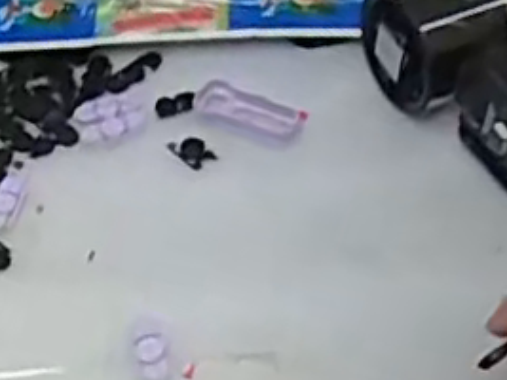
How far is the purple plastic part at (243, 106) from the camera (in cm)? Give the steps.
Edges: (196, 92), (301, 131)
Real size ≈ 5.2 cm
Size in pixels = sqrt((301 - 196)^2 + (131 - 92)^2) = 112 px
Focal length ≈ 1080 px
Depth = focal length * real size / size in pixels = 1080 * 5.2 / 112 = 50.1 cm
